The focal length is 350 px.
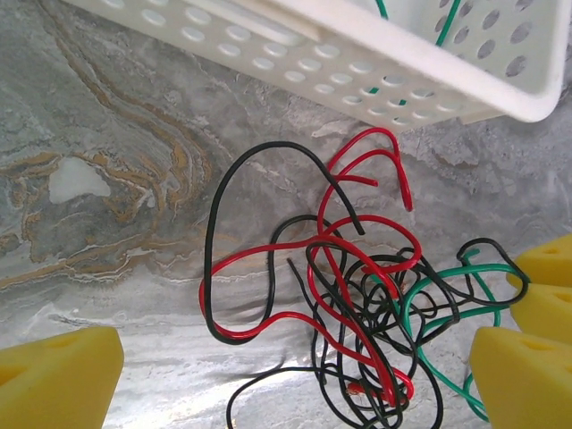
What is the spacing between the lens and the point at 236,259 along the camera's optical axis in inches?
6.41

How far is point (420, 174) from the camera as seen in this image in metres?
0.21

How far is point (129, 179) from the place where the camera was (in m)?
0.15

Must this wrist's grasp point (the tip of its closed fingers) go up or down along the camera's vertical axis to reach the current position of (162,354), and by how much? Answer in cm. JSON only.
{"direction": "down", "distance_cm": 2.5}

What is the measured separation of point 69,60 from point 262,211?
0.331 ft

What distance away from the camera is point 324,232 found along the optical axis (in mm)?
178

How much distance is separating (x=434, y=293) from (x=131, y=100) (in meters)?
0.19

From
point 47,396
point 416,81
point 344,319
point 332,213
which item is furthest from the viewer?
point 332,213

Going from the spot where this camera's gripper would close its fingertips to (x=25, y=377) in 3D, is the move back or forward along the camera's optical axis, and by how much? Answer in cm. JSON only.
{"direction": "back", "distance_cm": 2.7}

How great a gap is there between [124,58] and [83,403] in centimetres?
13.0

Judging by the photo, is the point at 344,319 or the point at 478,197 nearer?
the point at 344,319

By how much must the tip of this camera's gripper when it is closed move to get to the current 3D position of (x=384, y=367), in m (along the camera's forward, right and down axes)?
(0.048, 0.037, 0.027)

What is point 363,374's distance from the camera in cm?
17.2

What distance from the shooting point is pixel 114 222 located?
14.4 centimetres

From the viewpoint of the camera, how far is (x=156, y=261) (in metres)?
0.15

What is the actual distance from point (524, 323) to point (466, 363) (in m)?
0.10

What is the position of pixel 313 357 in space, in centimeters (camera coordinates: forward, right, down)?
(17.7, 1.2, 7.2)

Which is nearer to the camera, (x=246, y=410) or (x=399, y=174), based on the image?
(x=246, y=410)

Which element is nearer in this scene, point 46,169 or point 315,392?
point 46,169

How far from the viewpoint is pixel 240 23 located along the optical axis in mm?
116

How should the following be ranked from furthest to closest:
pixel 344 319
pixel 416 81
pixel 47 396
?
pixel 344 319 → pixel 416 81 → pixel 47 396

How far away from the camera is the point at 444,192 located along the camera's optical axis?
0.705 feet

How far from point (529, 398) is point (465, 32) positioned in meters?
0.17

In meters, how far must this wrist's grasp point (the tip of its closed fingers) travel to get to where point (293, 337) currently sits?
0.09

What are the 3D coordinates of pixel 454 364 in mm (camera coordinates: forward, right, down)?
(215, 102, 92)

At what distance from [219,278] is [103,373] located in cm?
7.6

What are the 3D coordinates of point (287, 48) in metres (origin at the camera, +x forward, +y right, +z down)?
(0.127, -0.001, -0.061)
